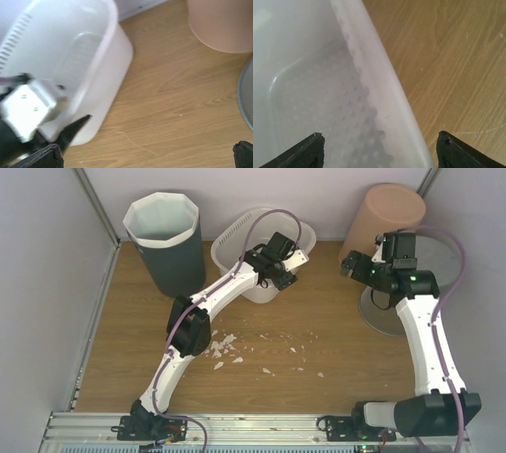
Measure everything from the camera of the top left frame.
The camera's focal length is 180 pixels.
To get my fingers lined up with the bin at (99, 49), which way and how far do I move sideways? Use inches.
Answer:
3.3 in to the left
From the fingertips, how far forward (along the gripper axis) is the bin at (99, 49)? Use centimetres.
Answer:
23.9 cm
